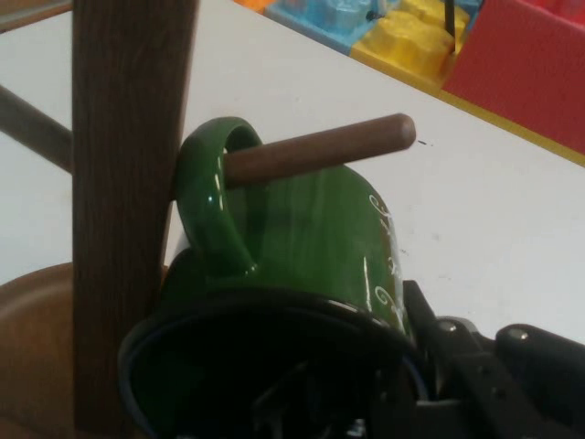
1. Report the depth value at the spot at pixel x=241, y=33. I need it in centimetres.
It's about 54.5 cm away.
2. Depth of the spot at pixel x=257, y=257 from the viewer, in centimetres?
It's roughly 13.9 cm from the lens.
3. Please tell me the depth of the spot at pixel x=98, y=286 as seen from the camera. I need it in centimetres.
It's 15.8 cm away.
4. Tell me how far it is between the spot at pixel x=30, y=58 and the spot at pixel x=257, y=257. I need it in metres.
Roughly 0.354 m in a straight line.
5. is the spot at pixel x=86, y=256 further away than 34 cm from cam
no
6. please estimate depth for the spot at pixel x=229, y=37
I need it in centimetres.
The spot at pixel x=229, y=37 sits about 53.2 cm away.
